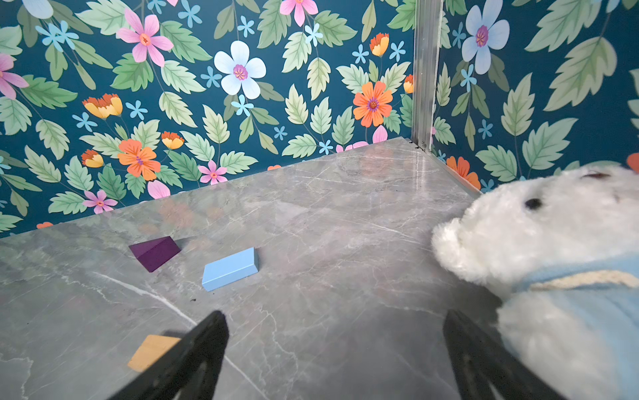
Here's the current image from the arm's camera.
Prompt: Which would a lidar pulse from the camera bounce back from later: the white plush bear or the purple triangle?
Options: the purple triangle | the white plush bear
Response: the purple triangle

Prompt: Rebuilding this photo as paper cutout layers, should the purple triangle be placed behind the white plush bear?
Options: yes | no
Response: yes

Prompt: If the white plush bear is handed over to where the purple triangle sits, which way does it travel in the image, left or right?
Options: left | right
Response: left

Prompt: Which object has less sideways clearance from the picture's left border, the purple triangle or the white plush bear?
Options: the purple triangle | the white plush bear
Response: the purple triangle

